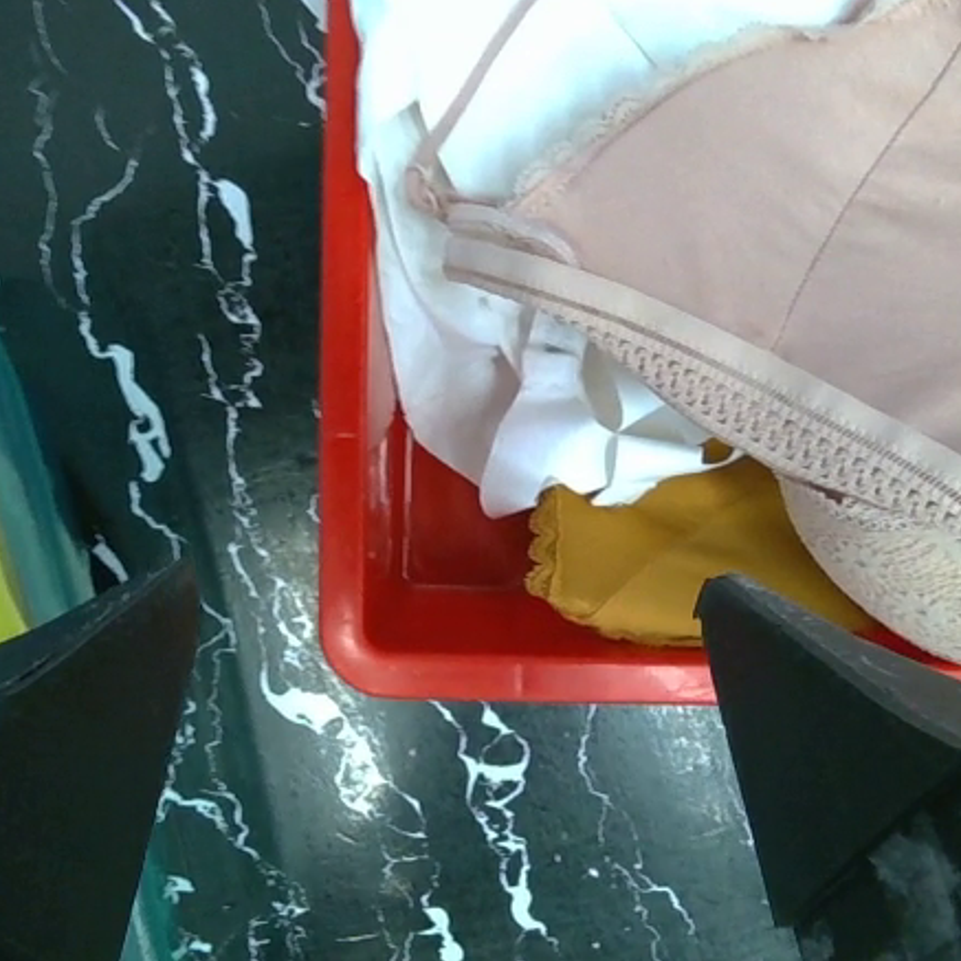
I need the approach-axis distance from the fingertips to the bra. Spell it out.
twelve centimetres

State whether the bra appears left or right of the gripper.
right

